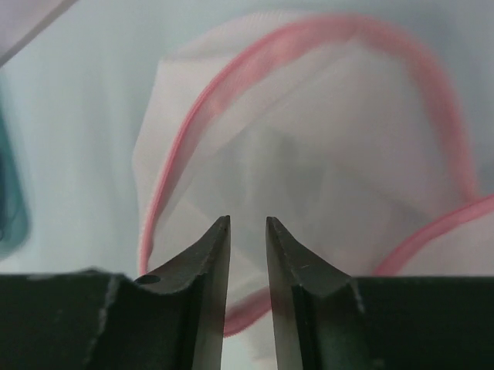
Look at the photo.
Query: Does the extended centerline of the gripper come within 20 millimetres of the bag near (321, 122)? True or false?
Result: False
Query: From the camera, how far is the bag near (321, 122)?
Result: 182 millimetres
